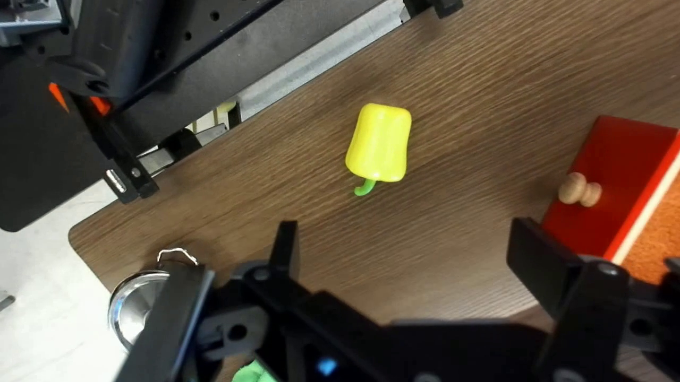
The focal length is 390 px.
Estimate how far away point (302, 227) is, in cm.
36.0
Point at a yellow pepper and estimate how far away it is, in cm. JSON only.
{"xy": [379, 144], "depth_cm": 30.2}
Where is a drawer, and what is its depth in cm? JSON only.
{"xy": [626, 159], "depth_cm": 26.3}
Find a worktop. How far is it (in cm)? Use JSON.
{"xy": [419, 254], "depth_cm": 36.1}
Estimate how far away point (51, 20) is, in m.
0.298
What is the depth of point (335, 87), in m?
0.319
